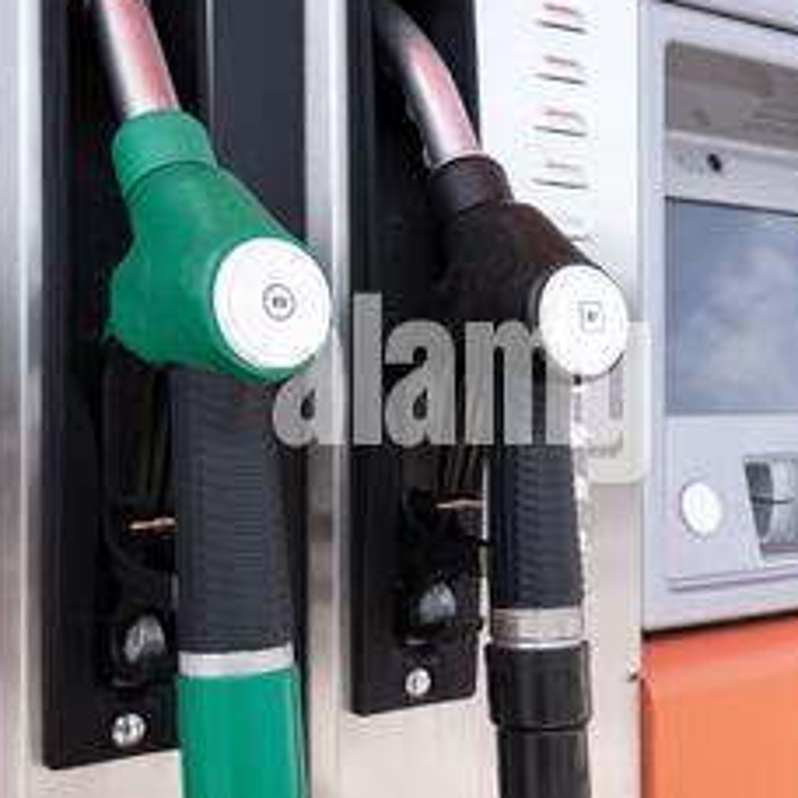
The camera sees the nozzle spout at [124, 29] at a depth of 753 millimeters.
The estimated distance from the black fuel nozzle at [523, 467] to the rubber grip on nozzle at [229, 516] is 150 millimeters.
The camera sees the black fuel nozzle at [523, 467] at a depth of 778 millimeters.
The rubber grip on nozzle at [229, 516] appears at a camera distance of 697 millimeters.
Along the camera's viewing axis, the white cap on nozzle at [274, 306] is 673 millimeters out.
